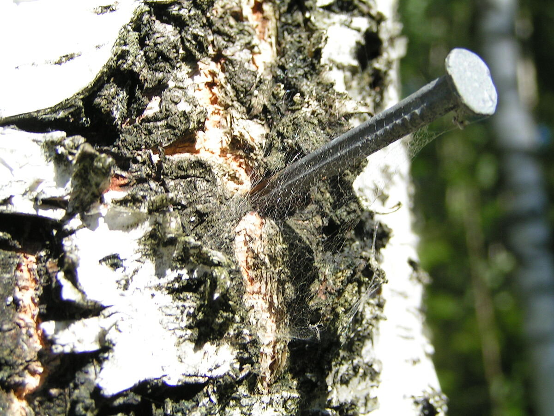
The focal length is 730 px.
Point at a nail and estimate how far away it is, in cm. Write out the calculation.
Location: (386, 128)
Opposite edges: (253, 201), (489, 71)
Apparent size = √((489 - 253)² + (201 - 71)²) = 269 px
Real size ≈ 4.2 cm
Depth = focal length × real size / apparent size = 730 × 4.2 / 269 = 11.4 cm
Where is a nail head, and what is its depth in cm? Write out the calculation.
Location: (471, 81)
Opposite edges: (454, 49), (489, 115)
Apparent size = √((489 - 454)² + (115 - 49)²) = 75 px
Real size ≈ 1.1 cm
Depth = focal length × real size / apparent size = 730 × 1.1 / 75 = 10.7 cm
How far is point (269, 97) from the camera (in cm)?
14.3
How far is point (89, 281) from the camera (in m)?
0.114
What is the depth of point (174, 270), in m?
0.121
